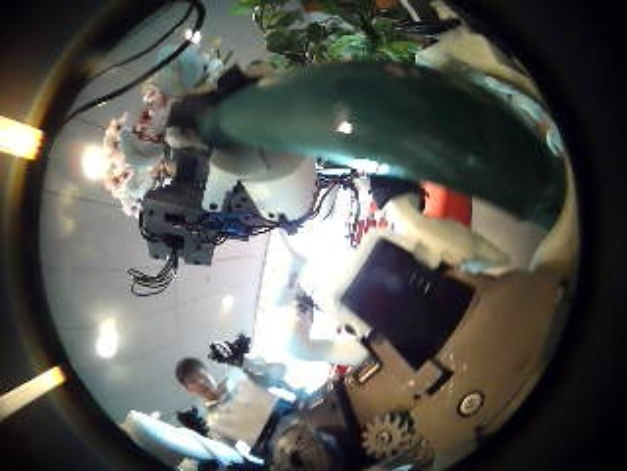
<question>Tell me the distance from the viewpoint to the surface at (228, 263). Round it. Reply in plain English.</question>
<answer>I'd estimate 2.3 m.</answer>
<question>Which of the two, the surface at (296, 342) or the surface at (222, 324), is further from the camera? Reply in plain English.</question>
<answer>Probably the surface at (222, 324).</answer>
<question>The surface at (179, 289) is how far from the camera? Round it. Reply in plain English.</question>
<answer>Maybe 1.4 m.</answer>
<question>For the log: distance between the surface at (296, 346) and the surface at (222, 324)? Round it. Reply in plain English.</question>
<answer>roughly 2.9 m</answer>
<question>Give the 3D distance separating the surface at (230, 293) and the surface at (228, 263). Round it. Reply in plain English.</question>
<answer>Just about 0.6 m.</answer>
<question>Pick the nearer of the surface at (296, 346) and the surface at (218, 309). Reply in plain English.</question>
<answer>Pretty sure it's the surface at (296, 346).</answer>
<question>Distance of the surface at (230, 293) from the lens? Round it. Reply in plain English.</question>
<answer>The depth is 2.4 m.</answer>
